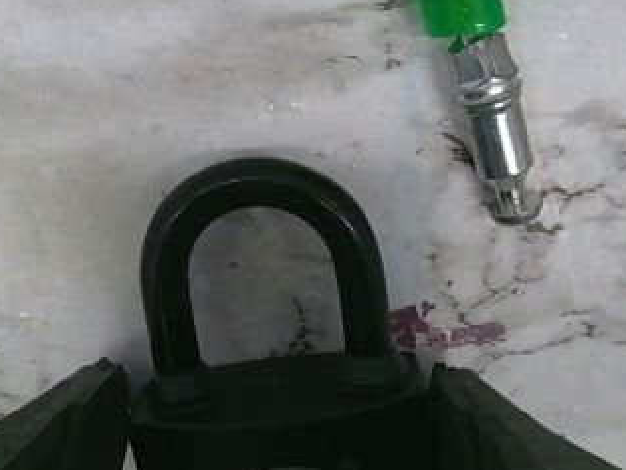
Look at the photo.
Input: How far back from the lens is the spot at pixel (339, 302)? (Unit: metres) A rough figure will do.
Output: roughly 0.14 m
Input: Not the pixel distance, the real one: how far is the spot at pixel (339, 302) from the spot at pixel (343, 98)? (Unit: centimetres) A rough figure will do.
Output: roughly 3 cm
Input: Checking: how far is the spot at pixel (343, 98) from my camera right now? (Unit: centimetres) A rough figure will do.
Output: roughly 13 cm
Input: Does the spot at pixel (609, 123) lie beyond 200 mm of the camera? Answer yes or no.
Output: no
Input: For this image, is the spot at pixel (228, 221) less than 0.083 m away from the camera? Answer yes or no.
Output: no
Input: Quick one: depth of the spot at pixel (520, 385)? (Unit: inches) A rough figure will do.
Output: roughly 6 in
